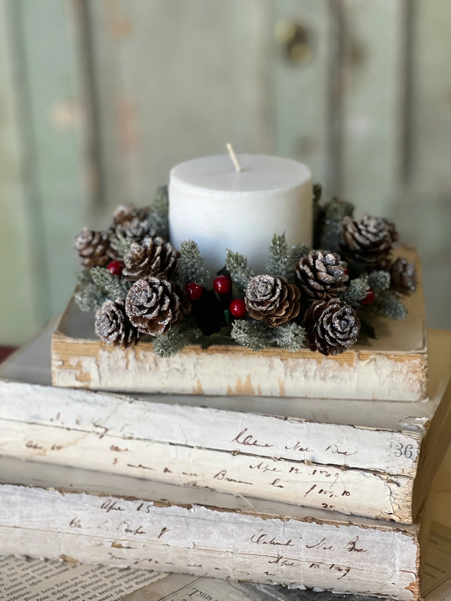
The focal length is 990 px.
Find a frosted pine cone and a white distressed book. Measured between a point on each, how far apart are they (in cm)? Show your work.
Frosted pine cone: at (156, 305), depth ≈ 48.2 cm
White distressed book: at (250, 367), depth ≈ 51.7 cm
Difference across the image ≈ 5.7 cm
Depth difference = 51.7 − 48.2 = 3.5 cm
Straight-line distance = √(difference across the image² + depth difference²) = √(5.7² + 3.5²) = 6.7 cm
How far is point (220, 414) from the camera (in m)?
0.501
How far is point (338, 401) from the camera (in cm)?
51.6
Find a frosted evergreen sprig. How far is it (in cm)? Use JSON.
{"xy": [267, 334], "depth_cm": 50.2}
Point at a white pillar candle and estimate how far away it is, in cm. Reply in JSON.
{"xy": [240, 206], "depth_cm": 52.2}
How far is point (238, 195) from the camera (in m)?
0.521
